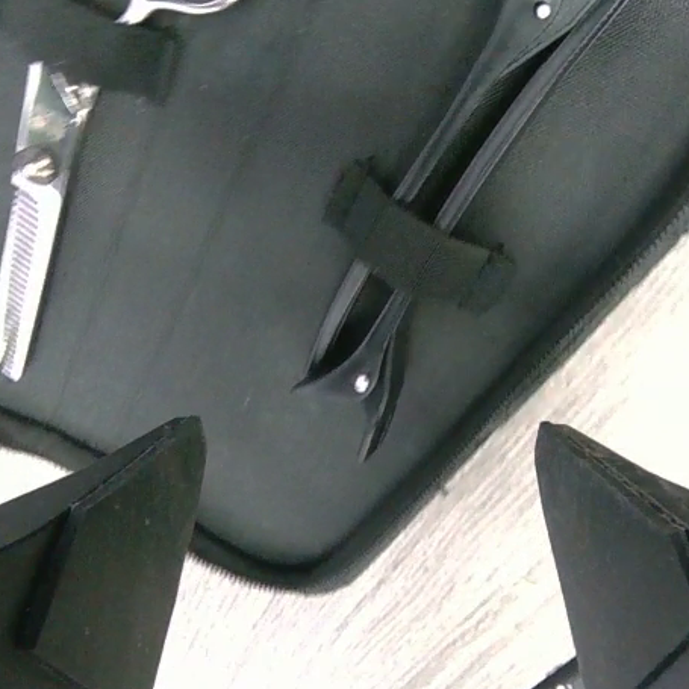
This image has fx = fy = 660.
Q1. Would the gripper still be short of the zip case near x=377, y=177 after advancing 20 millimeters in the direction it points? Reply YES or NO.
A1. YES

